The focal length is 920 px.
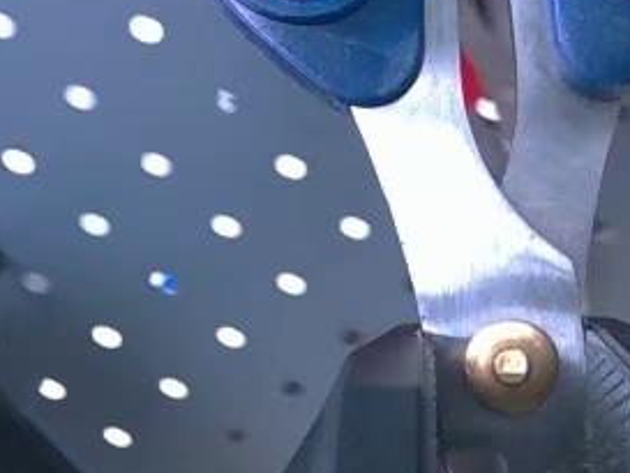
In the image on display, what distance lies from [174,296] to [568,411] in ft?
0.546

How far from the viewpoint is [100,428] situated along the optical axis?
267 millimetres

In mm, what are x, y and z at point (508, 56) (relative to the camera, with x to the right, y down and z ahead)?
(20, -19, 94)

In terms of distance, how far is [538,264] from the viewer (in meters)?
0.093

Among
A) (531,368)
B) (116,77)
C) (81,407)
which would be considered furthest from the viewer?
(81,407)

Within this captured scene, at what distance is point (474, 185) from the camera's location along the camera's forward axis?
0.092 m

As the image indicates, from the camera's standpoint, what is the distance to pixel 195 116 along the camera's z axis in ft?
0.737

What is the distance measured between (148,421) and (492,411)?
18.7 centimetres

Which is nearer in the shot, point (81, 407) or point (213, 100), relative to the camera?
point (213, 100)

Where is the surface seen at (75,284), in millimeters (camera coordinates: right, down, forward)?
(-61, 13, 246)

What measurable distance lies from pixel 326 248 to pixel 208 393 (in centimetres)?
5.7

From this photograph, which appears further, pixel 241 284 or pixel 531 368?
pixel 241 284

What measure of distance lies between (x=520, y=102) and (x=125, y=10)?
0.474 feet

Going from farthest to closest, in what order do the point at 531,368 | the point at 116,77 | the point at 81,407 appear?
the point at 81,407 > the point at 116,77 > the point at 531,368

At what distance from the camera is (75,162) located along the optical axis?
0.759 feet

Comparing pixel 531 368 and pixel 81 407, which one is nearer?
pixel 531 368

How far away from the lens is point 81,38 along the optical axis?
0.219 meters

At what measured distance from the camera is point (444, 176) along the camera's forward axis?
9.2cm

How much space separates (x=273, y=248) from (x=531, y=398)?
0.151 meters

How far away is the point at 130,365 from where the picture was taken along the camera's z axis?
25.7cm

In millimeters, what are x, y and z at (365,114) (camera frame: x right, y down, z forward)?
(5, -12, 91)

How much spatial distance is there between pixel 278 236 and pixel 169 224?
0.027m

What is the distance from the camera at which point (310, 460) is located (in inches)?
2.87
